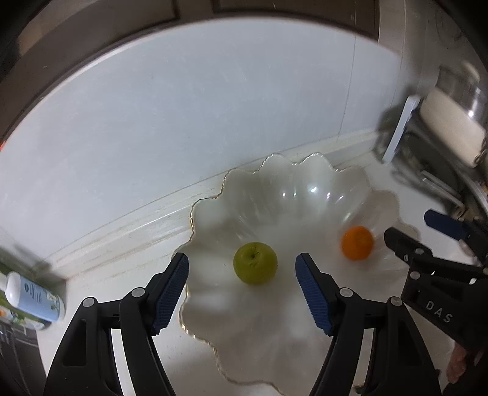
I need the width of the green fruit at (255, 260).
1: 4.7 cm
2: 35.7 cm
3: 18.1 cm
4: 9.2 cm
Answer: 1
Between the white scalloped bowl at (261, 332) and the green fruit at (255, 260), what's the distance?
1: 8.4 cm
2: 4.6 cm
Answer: 1
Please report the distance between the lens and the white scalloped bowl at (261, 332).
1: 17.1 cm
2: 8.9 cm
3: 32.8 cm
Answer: 1
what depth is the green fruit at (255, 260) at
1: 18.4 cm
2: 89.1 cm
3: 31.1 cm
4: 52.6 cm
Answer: 1
